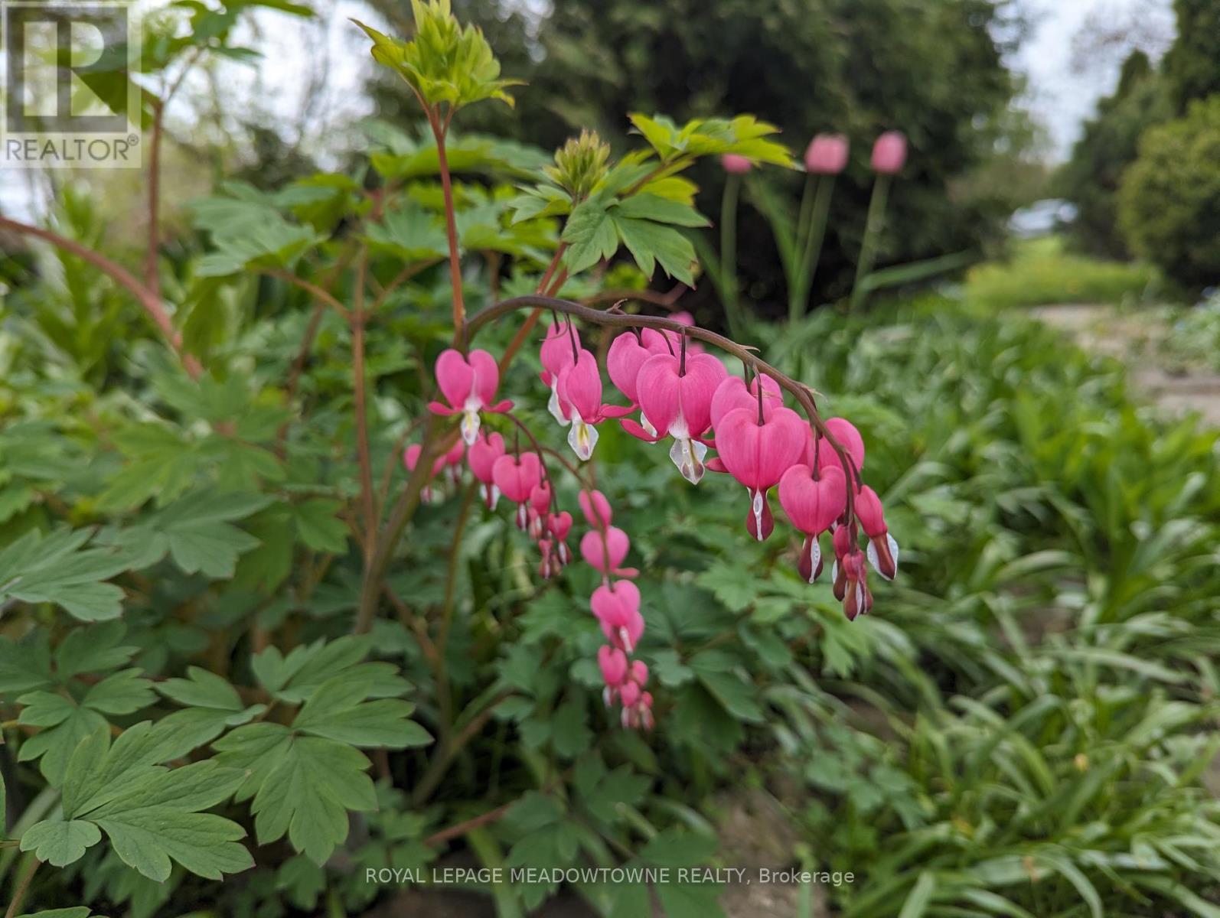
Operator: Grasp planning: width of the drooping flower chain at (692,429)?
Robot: 6 in
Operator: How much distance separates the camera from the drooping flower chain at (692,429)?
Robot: 10 in
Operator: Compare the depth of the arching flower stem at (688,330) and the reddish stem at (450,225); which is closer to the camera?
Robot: The arching flower stem
